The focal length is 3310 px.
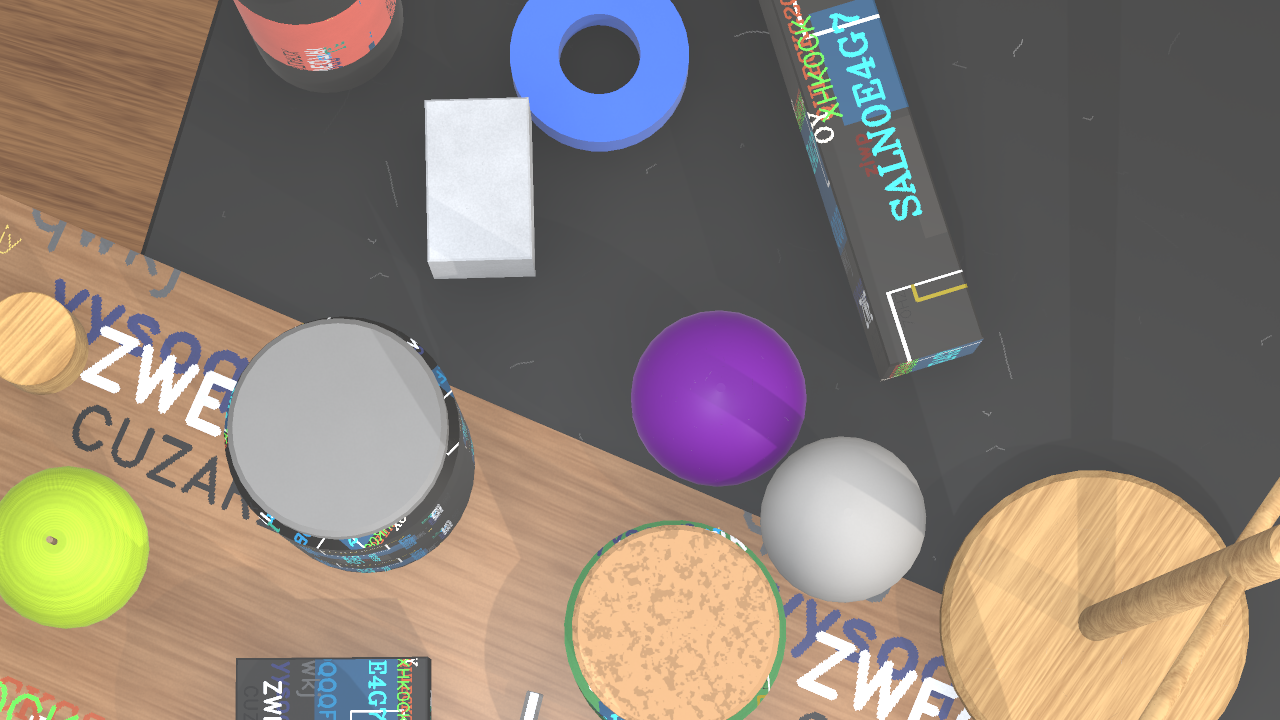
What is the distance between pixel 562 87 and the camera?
1285 mm

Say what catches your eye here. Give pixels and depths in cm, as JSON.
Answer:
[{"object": "jar", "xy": [674, 626], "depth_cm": 115.3}, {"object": "cylinder", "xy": [40, 344], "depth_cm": 125.7}]

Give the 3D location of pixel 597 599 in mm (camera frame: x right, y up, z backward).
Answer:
(-15, -84, -1155)

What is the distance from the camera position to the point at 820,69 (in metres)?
1.261

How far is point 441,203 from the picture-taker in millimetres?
1254

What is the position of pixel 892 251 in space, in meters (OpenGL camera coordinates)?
(0.096, 0.041, -1.252)

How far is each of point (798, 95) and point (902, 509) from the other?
0.168 metres

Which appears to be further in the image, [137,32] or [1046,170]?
[137,32]

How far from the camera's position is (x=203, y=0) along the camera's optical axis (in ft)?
7.409

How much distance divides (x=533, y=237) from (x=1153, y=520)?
262 mm

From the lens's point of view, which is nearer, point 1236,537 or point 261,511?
point 261,511

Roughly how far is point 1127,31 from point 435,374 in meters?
0.331

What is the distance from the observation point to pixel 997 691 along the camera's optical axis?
4.124ft

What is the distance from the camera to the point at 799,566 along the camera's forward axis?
48.35 inches

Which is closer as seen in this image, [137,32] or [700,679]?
[700,679]

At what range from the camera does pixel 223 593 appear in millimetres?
1276

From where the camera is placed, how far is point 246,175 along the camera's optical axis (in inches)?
51.17

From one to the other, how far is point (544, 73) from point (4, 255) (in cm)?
22.3
